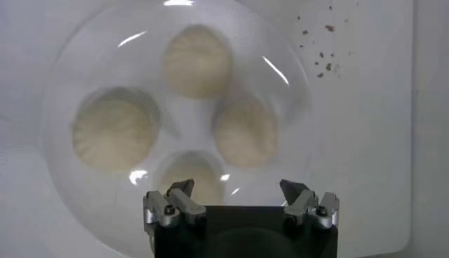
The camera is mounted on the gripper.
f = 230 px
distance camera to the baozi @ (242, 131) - 12.0 in
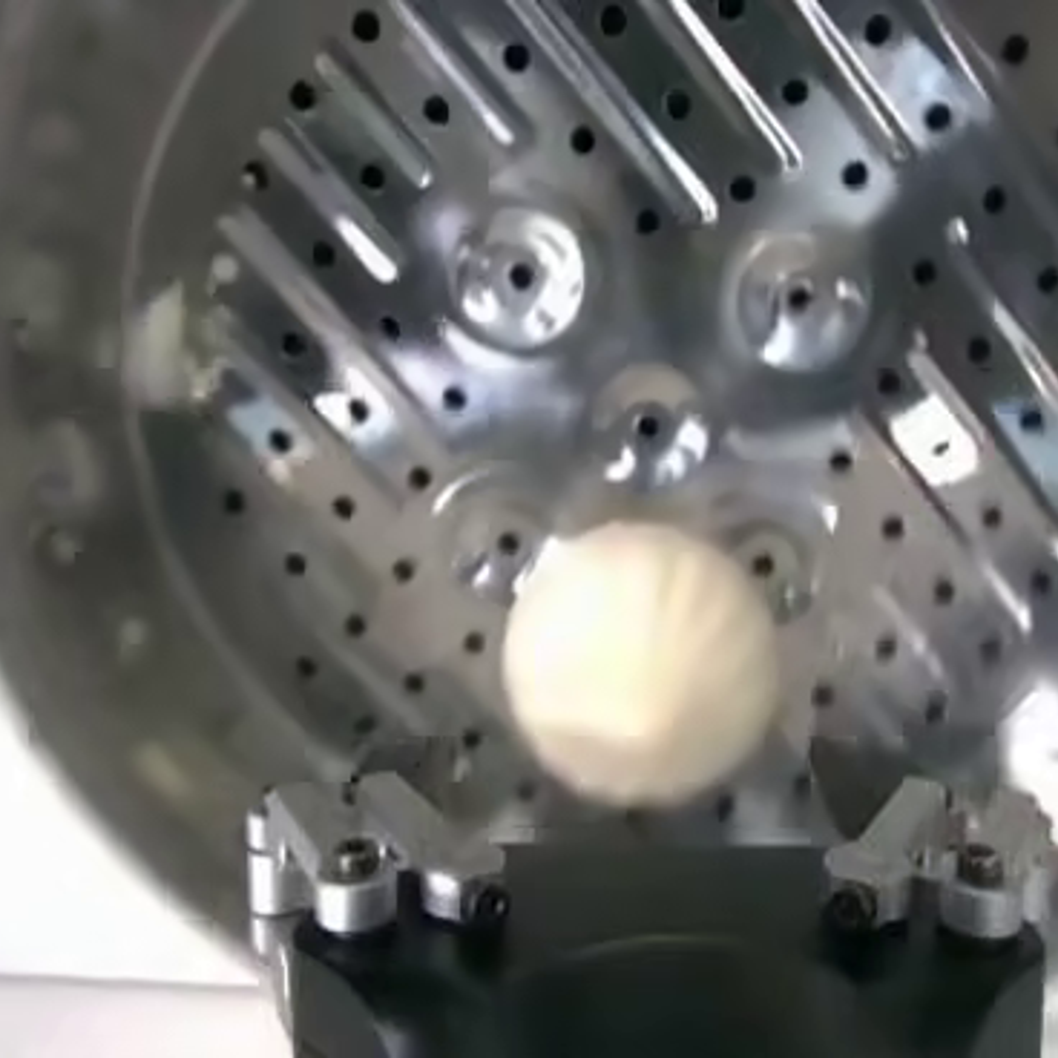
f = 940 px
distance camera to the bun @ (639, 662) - 9.1 in
